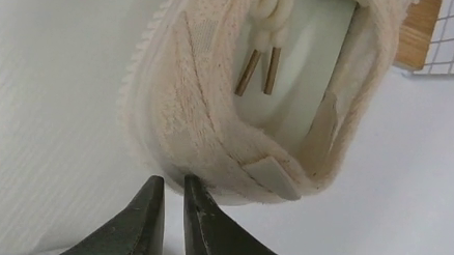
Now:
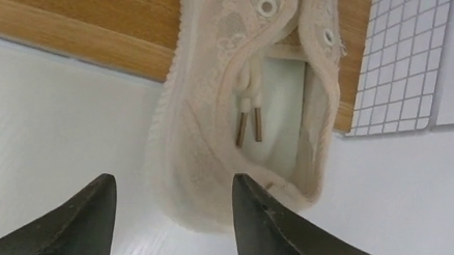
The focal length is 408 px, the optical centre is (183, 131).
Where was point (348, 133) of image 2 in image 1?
[419, 70]
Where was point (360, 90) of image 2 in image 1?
[441, 18]
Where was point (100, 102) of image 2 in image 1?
[119, 15]
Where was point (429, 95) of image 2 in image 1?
out of view
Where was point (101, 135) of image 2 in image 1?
[119, 57]
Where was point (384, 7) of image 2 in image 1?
out of view
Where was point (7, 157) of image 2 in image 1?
[5, 79]
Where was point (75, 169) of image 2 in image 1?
[87, 98]
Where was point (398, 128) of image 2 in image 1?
out of view
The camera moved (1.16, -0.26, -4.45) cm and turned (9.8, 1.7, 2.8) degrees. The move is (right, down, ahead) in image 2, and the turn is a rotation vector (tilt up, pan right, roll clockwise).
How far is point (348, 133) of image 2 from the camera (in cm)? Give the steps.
Match in image 1: (419, 70)
Lens distortion: small
With the camera's turn undone = (419, 70) rotated by (-9.8, -1.7, -2.8) degrees = (399, 130)
Disparity in x = 399 - 348 = 51 px
Pixels from centre = 399 - 183 = 216 px
Depth = (focal length * move right - pixels from centre * move ahead) / disparity = (408 * 1.16 - 216 * (-4.45)) / 51 = (473.28 - (-961.2)) / 51 = 1434.48 / 51 = 28.1 cm
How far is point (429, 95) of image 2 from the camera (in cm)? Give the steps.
Match in image 1: out of view, so can't triangulate
Estimated depth ≈ 22.9 cm
